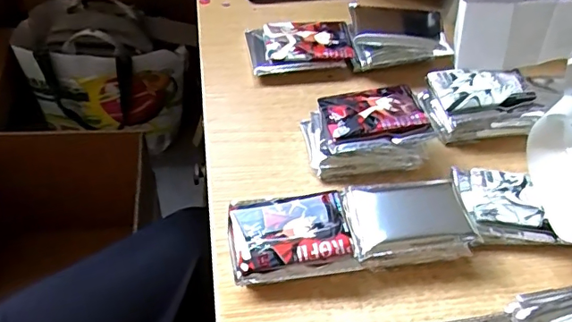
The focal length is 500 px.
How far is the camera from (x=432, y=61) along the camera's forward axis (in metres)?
0.498

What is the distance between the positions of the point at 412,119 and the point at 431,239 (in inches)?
4.12

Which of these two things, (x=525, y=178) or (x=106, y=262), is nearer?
(x=525, y=178)

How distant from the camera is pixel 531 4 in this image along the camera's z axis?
44.8cm

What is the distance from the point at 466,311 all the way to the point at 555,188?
133 millimetres

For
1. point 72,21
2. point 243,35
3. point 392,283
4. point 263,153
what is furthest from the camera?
point 72,21

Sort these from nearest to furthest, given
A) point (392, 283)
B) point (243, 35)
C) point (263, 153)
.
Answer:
point (392, 283), point (263, 153), point (243, 35)

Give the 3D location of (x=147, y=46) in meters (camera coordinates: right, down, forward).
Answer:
(-0.258, -0.213, 0.944)

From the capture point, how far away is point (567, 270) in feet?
1.310

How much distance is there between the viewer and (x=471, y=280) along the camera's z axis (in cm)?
38.6

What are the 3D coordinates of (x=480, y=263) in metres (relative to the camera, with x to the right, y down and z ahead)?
(0.152, 0.080, 0.394)

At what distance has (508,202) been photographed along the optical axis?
16.17 inches

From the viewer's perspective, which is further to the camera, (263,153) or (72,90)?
(72,90)

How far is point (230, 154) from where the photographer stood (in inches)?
16.62

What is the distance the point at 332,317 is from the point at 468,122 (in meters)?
0.212

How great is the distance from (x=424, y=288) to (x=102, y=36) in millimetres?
736

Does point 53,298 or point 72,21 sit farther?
point 72,21

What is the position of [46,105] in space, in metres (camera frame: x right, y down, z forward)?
(-0.479, -0.110, 1.007)

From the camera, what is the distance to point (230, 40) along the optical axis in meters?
0.491

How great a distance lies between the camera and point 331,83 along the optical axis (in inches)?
18.98

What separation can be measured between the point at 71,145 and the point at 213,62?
44.8 centimetres

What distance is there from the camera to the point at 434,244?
0.369 metres

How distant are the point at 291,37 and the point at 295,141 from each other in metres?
0.110
